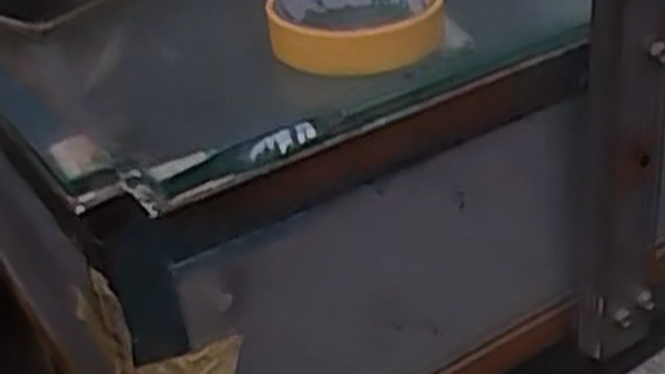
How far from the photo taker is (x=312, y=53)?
46.3 centimetres

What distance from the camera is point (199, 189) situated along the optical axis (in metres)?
0.404

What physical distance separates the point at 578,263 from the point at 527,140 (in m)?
0.094

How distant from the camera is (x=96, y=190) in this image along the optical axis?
1.325ft

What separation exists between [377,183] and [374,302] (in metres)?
0.064

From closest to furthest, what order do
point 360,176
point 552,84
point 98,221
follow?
point 98,221, point 360,176, point 552,84

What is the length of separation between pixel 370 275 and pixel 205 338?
8.4cm

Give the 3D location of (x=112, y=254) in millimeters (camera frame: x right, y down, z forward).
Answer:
(-85, 26, 403)

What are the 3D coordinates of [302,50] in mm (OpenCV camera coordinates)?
(-14, -62, 465)

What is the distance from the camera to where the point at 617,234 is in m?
0.547

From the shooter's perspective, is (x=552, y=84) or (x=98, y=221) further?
(x=552, y=84)

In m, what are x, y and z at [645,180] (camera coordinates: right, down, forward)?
(0.165, -0.003, 0.526)

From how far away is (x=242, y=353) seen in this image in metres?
0.450

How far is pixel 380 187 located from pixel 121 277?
118mm

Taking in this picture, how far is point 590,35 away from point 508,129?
0.207ft

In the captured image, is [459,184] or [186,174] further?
[459,184]

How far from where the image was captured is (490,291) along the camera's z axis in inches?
20.82

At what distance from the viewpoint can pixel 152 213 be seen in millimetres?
403

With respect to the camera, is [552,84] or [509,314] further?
[509,314]

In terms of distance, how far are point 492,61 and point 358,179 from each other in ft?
0.282

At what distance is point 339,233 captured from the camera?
0.449m

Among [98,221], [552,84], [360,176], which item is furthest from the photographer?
[552,84]

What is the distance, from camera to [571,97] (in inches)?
19.66
